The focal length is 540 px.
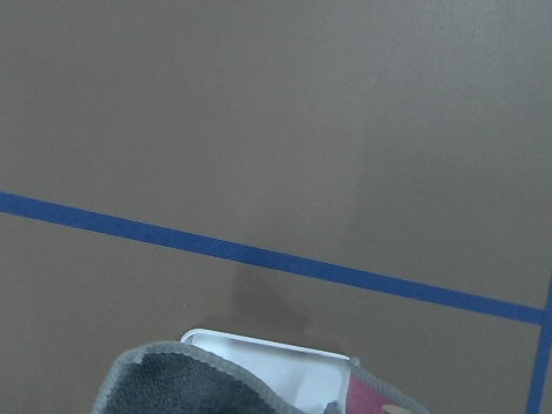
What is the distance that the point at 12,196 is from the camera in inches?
10.52

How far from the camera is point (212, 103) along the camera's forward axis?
0.969 feet

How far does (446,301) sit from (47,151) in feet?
0.808

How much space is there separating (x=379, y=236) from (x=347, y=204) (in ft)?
0.091

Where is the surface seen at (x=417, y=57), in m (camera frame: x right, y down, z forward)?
(0.085, -0.091, 0.329)

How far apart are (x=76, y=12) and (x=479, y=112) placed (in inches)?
9.61

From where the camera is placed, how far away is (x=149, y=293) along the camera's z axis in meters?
0.286

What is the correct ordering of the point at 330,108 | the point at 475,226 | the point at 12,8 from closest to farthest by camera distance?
1. the point at 12,8
2. the point at 330,108
3. the point at 475,226

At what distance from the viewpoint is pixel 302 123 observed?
1.015 ft

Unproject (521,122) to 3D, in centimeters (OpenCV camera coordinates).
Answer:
(15.5, -5.3, 34.9)

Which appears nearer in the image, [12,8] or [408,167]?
[12,8]

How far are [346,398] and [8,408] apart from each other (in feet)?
0.594

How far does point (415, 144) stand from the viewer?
12.94 inches

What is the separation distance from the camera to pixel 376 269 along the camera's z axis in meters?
0.322

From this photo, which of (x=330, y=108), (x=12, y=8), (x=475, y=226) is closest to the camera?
(x=12, y=8)

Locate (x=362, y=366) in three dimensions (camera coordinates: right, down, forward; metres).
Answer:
(0.050, 0.093, 0.318)

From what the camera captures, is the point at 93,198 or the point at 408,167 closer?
the point at 93,198

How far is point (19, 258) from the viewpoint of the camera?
268 mm

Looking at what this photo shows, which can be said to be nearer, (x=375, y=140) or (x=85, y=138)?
(x=85, y=138)

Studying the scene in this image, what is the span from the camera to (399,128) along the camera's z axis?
0.326 m

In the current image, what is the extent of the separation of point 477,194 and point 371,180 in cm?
7.1

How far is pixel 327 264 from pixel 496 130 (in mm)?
138

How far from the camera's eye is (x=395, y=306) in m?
0.325
